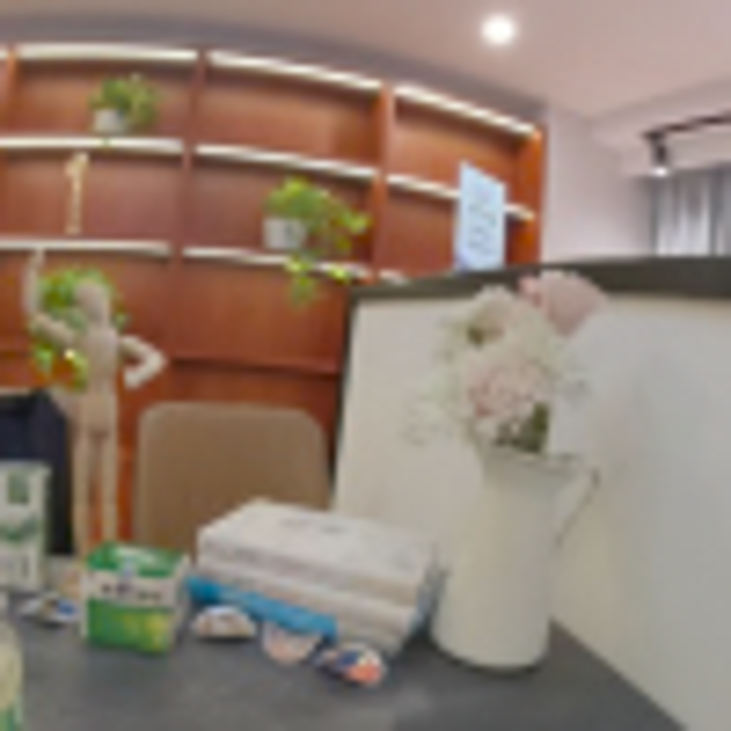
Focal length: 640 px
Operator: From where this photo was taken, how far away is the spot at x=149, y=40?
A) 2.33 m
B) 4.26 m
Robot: A) 2.33 m
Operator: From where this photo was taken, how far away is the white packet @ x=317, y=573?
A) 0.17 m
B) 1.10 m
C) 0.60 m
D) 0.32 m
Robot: C) 0.60 m
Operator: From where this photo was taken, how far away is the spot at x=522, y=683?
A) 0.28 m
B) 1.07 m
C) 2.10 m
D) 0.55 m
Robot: D) 0.55 m
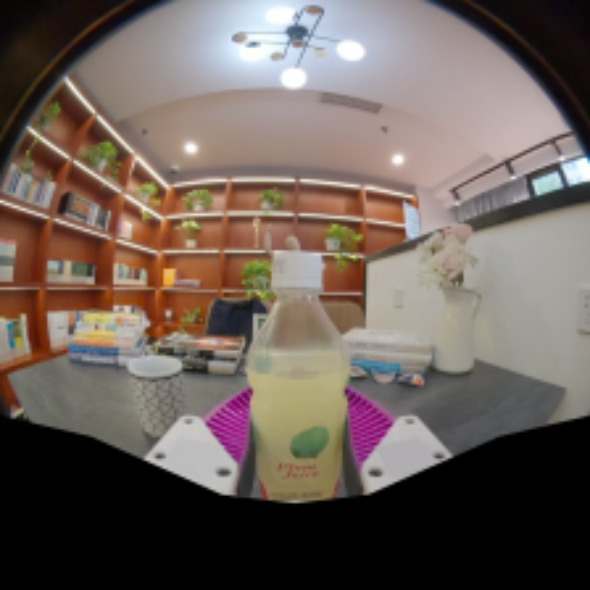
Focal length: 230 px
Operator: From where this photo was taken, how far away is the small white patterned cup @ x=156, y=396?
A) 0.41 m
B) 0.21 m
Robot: B) 0.21 m
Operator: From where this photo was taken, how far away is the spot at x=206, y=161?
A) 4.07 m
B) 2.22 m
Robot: B) 2.22 m
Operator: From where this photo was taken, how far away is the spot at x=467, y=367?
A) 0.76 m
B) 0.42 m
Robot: B) 0.42 m
